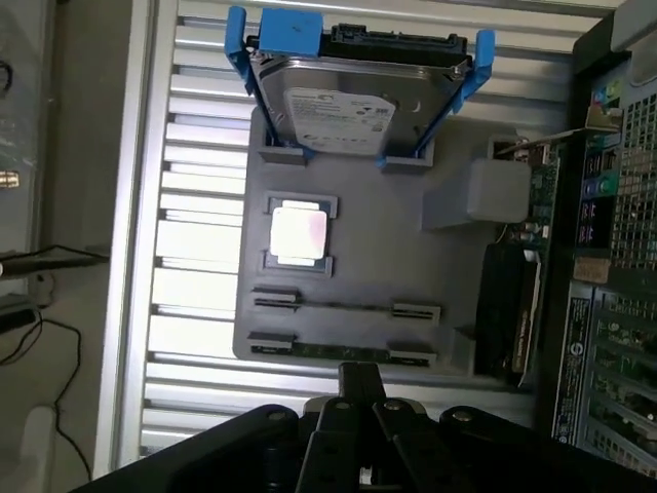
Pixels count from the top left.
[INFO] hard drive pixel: [344, 103]
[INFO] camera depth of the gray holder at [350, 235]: 12.8 inches
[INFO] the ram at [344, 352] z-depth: 12.7 inches
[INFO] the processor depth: 12.3 inches
